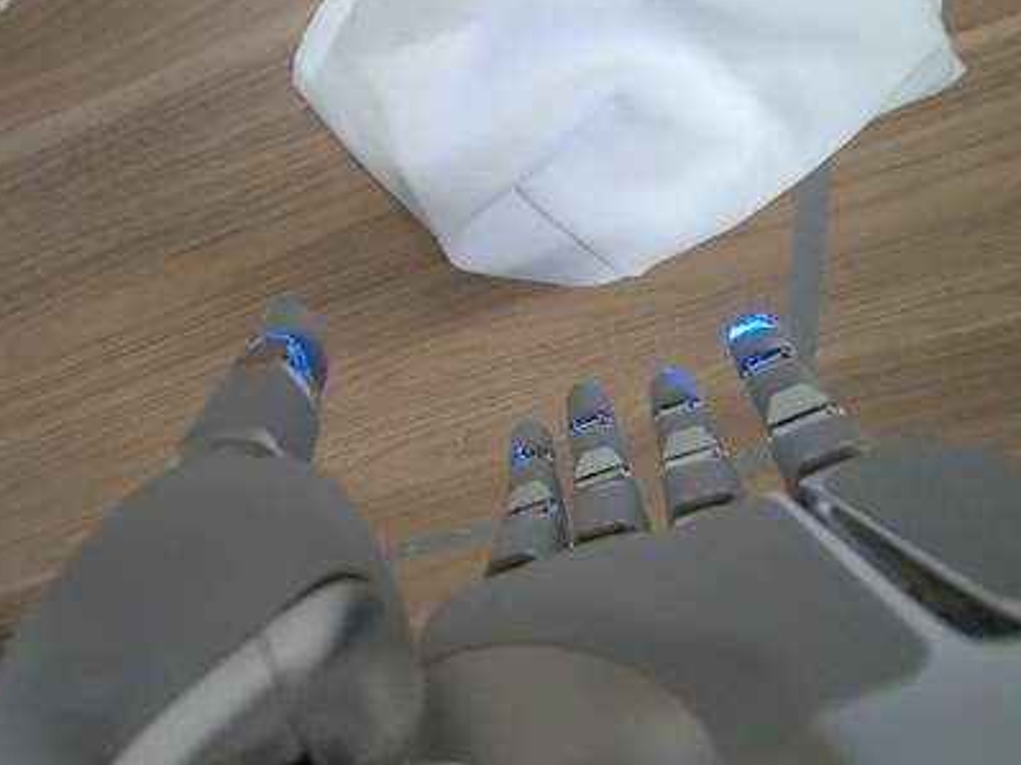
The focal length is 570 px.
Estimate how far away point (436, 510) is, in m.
0.459
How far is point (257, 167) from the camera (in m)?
0.304
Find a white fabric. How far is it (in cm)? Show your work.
Location: (589, 70)
Edges: (305, 94), (925, 94)
Apparent size = 925 - 305 = 620 px
Physical size ~ 28.6 cm
Distance = focal length * physical size / apparent size = 570 * 28.6 / 620 = 26.3 cm
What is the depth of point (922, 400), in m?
0.406
